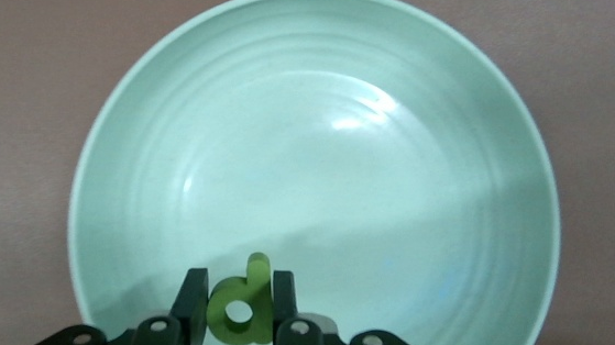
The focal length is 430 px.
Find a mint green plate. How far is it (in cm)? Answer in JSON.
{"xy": [318, 128], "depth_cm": 19.3}
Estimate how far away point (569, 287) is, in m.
0.200
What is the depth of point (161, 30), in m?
0.197
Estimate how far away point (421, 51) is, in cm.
18.1
